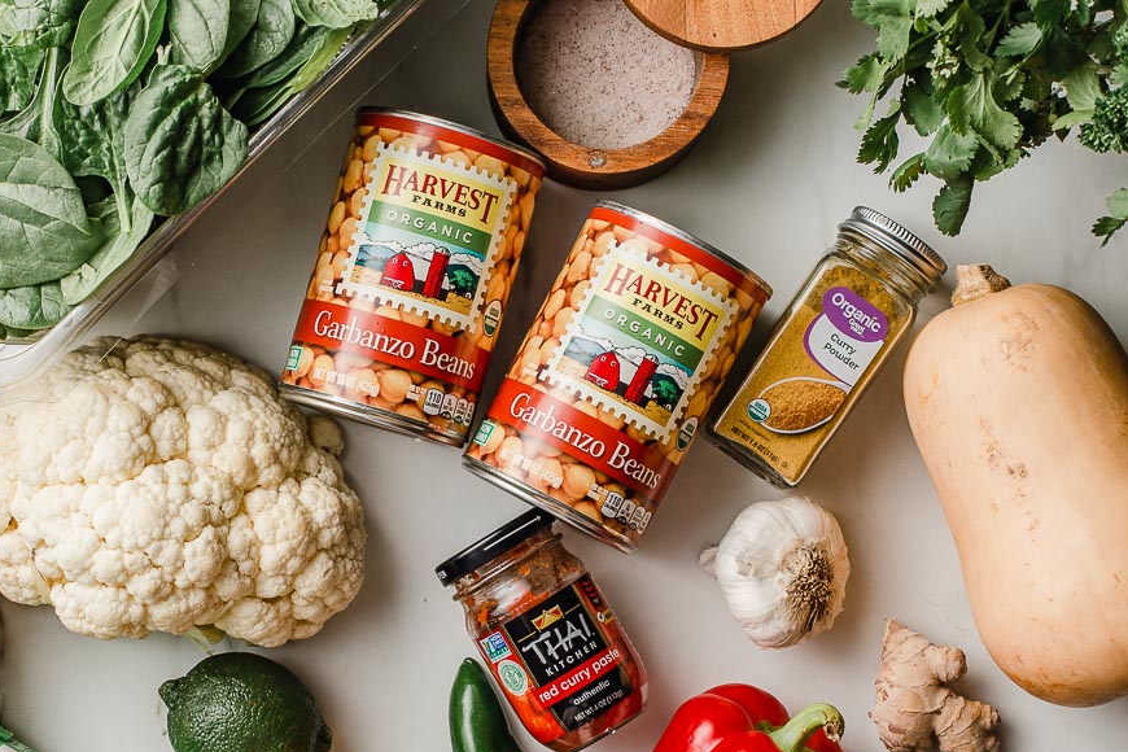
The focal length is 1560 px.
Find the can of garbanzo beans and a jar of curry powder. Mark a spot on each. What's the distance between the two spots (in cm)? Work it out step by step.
Can of garbanzo beans: pixel (617, 374), depth ~ 55.5 cm
Jar of curry powder: pixel (827, 348), depth ~ 57.9 cm
Offset across the image ~ 8.2 cm
Depth offset = 57.9 - 55.5 = 2.4 cm
Straight-line distance = sqrt(offset across the image**2 + depth offset**2) = sqrt(8.2**2 + 2.4**2) = 8.5 cm
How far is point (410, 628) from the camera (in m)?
0.633
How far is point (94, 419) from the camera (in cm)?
57.1
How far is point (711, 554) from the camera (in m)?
0.621
